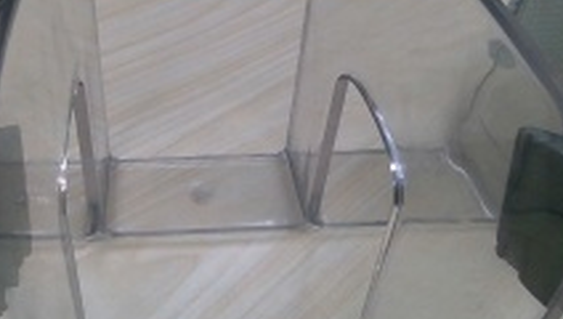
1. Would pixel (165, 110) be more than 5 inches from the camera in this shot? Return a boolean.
True
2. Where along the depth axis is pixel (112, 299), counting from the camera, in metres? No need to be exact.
0.20 metres
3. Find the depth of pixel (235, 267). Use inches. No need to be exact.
8 inches
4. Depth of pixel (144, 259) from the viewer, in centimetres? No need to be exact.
21 centimetres
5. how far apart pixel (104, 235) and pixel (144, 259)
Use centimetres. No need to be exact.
2 centimetres
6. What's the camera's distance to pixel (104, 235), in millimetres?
219 millimetres
